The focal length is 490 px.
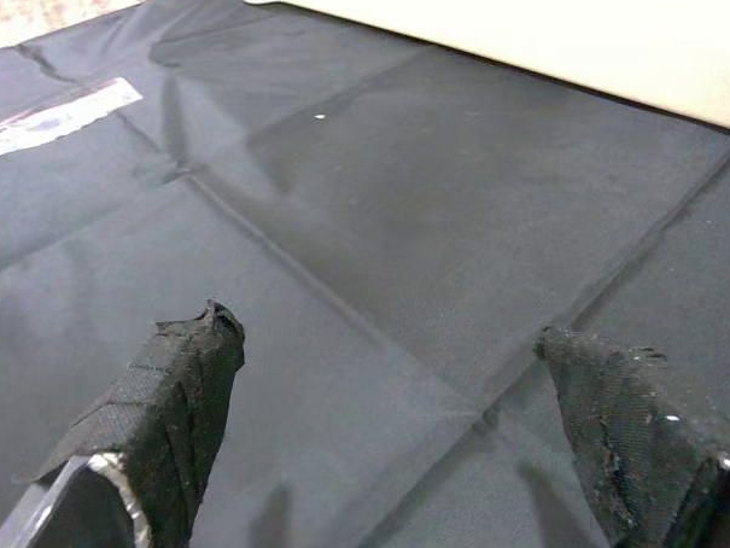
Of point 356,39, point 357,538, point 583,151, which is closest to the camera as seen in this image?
point 357,538

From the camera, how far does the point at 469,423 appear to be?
177 millimetres

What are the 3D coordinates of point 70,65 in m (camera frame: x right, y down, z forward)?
(-0.234, -0.165, 0.400)

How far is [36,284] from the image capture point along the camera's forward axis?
0.785 ft

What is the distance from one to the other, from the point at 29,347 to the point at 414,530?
178 millimetres

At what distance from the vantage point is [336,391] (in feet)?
0.623

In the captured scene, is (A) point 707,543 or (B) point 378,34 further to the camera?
(B) point 378,34

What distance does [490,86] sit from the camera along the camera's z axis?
0.315 m

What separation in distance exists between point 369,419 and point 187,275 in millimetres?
114

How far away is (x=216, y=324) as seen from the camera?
0.309ft

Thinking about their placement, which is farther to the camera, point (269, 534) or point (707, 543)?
point (269, 534)

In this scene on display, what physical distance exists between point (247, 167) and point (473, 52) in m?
0.170

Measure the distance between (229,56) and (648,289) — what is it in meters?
0.330

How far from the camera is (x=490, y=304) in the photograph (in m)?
0.210

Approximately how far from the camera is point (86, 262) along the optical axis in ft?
0.809

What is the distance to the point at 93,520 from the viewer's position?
2.26 inches

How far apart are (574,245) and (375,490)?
0.456 ft

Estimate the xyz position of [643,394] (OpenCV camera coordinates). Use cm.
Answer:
(4.0, 1.7, 7.1)

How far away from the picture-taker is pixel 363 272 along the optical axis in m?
0.228

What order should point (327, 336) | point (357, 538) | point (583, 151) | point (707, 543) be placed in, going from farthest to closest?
point (583, 151) > point (327, 336) > point (357, 538) > point (707, 543)

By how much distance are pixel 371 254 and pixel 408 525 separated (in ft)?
0.388

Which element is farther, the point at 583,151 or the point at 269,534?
the point at 583,151

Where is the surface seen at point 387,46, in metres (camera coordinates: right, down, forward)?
(0.017, -0.164, 0.364)
